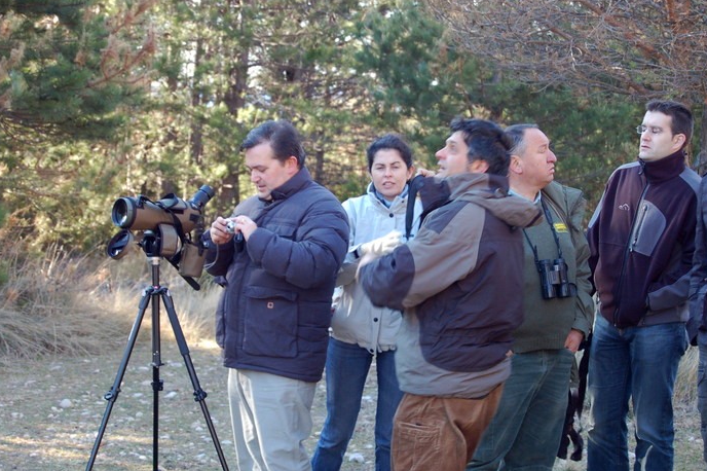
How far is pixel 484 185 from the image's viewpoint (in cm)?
299

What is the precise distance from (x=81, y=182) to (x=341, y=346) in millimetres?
7014

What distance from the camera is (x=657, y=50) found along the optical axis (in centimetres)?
593

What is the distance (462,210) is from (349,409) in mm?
1495

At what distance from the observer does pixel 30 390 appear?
7155 millimetres

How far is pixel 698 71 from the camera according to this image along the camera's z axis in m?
5.83

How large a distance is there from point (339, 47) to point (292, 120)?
1.48 meters

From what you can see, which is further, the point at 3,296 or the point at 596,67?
the point at 3,296

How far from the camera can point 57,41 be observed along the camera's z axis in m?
8.70

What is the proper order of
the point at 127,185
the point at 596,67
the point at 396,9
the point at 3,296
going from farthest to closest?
1. the point at 127,185
2. the point at 396,9
3. the point at 3,296
4. the point at 596,67

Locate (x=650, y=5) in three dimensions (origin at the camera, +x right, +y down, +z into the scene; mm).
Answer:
(1999, -1543, 5774)

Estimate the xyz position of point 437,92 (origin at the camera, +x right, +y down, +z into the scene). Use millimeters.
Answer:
(1028, -1760, 10510)

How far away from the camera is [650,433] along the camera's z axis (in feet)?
12.6

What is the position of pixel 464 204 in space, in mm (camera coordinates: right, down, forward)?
(379, -106, 2910)

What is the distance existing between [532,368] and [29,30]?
7.03 m

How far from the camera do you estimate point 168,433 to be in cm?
611

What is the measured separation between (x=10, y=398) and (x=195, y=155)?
8.95 metres

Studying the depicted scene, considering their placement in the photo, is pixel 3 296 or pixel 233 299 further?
pixel 3 296

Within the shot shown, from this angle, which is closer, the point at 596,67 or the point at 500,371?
the point at 500,371

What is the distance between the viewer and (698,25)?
5.72 meters

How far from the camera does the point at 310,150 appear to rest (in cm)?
1471

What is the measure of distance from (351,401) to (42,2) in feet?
20.9

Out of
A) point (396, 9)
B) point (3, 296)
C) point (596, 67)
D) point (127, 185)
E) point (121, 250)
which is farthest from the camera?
point (127, 185)
